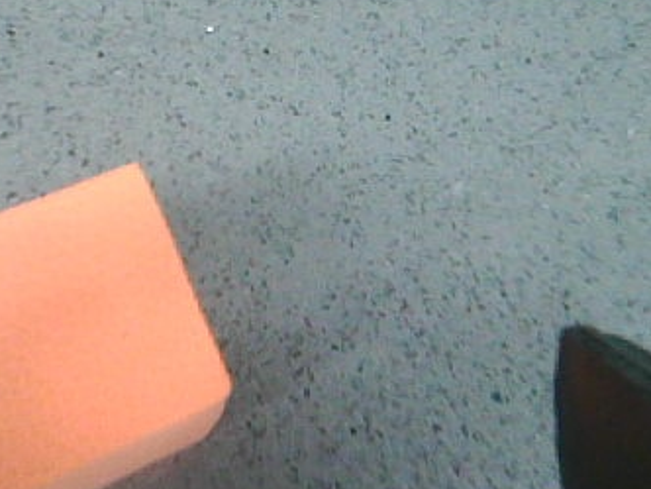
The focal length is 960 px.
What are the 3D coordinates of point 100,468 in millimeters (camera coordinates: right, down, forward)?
(-49, 49, 212)

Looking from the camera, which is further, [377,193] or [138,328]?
[377,193]

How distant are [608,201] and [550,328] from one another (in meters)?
0.05

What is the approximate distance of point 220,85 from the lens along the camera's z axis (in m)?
0.30

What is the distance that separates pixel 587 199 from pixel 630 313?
0.04 m

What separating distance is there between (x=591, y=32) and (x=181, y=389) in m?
0.22

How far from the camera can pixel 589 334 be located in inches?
4.29

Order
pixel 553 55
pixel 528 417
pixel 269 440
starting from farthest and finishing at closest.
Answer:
pixel 553 55 > pixel 528 417 > pixel 269 440

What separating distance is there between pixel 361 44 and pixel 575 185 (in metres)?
0.08

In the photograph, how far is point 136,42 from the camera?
303 millimetres

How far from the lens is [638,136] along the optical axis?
0.34 metres

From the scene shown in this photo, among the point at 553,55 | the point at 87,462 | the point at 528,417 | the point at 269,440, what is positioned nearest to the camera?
the point at 87,462

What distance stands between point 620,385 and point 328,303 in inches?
7.44

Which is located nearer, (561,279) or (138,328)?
(138,328)

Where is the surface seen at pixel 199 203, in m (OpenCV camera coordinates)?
(-0.038, -0.012, 0.288)

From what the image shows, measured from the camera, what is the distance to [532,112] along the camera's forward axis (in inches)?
12.97

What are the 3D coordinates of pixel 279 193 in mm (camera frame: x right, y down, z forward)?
(-14, -16, 296)

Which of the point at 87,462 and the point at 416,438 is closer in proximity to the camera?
the point at 87,462

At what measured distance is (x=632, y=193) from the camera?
1.073 feet

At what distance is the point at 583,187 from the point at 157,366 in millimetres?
173

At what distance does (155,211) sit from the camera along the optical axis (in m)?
0.22

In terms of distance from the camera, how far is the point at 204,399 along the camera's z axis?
0.21 metres

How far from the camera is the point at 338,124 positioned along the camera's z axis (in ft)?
1.02
